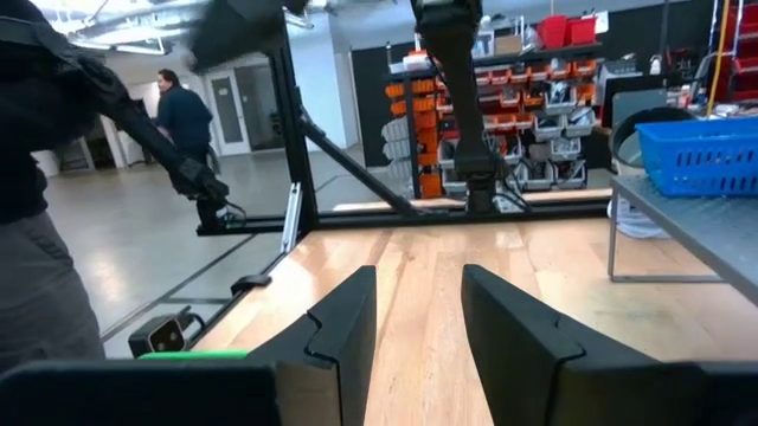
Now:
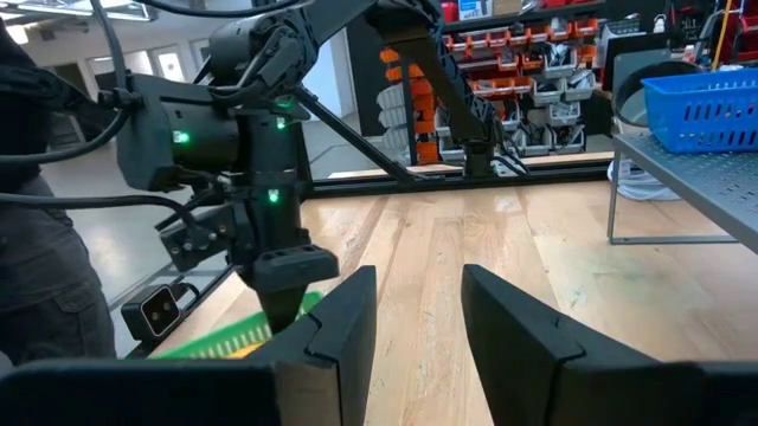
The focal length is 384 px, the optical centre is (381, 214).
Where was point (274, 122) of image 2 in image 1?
moved
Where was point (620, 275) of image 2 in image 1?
[621, 314]
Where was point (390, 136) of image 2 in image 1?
[393, 168]
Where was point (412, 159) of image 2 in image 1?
[415, 191]
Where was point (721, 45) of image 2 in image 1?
[716, 86]
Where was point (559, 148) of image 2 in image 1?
[561, 182]
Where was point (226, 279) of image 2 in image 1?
[232, 311]
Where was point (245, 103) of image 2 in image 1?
moved
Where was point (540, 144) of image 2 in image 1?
[542, 178]
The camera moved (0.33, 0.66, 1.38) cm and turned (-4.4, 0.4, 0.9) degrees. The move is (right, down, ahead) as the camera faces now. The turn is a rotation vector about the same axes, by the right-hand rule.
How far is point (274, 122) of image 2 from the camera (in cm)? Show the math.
Same point in image 1: it moved, so can't triangulate
Estimated depth ≈ 29.5 cm
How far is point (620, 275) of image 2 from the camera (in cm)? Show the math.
Same point in image 1: (621, 314)
Lens distortion: small
Corrected for the turn = (621, 314) rotated by (4.4, -0.4, -0.9) degrees = (615, 279)
Parallax in x = 615 - 620 = -5 px, too small to triangulate
Estimated depth ≈ 41.8 cm
